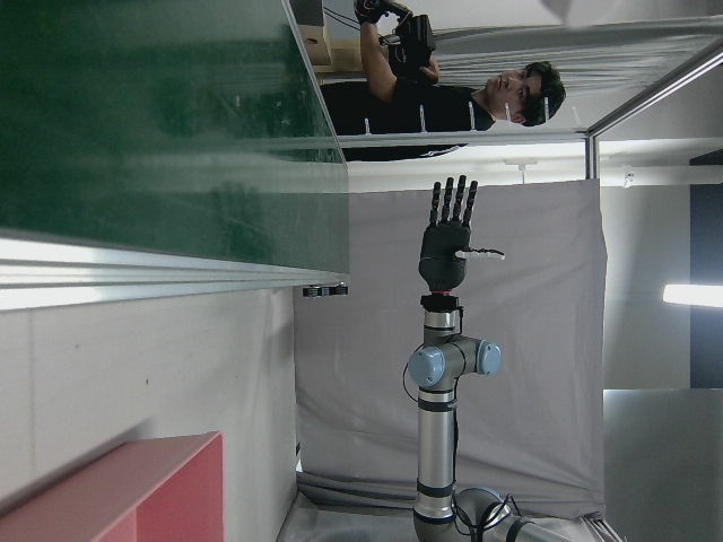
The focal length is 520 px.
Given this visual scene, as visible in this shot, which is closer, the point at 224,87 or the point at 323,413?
the point at 224,87

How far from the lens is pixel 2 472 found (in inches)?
15.66

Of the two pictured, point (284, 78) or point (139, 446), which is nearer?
point (284, 78)

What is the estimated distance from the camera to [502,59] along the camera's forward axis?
2.599m

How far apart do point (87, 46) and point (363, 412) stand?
1.556 metres

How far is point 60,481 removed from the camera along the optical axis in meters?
0.468

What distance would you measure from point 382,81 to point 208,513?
1517mm

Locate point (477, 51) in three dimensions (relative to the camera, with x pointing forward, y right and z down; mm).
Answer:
(2623, 575, -1107)

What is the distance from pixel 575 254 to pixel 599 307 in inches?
6.87

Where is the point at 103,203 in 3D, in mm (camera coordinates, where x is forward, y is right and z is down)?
(167, -83, -22)

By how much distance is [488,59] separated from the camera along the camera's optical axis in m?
2.621

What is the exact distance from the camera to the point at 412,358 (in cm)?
110.8

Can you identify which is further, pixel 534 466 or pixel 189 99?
pixel 534 466

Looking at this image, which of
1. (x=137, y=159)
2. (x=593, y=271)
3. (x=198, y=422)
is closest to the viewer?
(x=137, y=159)

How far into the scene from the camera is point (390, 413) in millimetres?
1616

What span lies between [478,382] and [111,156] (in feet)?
5.022

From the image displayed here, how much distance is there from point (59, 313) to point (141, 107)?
35.2 centimetres

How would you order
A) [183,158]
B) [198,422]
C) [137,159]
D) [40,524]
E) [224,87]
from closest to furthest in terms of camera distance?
[137,159], [183,158], [224,87], [40,524], [198,422]

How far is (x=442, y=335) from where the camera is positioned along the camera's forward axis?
1.180 meters

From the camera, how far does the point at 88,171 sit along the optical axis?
6.24 inches

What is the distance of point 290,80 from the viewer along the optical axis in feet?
1.687

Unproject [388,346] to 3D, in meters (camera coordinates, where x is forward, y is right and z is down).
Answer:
(1.611, 0.077, 0.233)

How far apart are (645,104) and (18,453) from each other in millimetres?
1372
